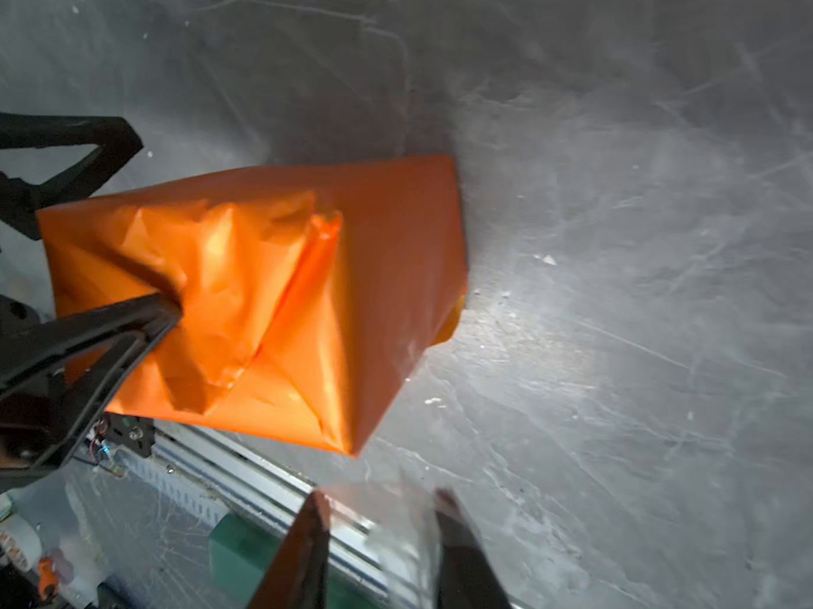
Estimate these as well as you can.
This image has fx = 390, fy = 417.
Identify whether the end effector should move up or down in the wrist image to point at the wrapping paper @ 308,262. It has to go up to point at the wrapping paper @ 308,262.
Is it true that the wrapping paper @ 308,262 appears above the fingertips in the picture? Yes.
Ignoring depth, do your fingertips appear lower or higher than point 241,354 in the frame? The fingertips are lower in the frame.
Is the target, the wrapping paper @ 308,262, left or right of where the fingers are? Hmm, left.
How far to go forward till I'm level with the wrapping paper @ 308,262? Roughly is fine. Around 3 centimeters to go.
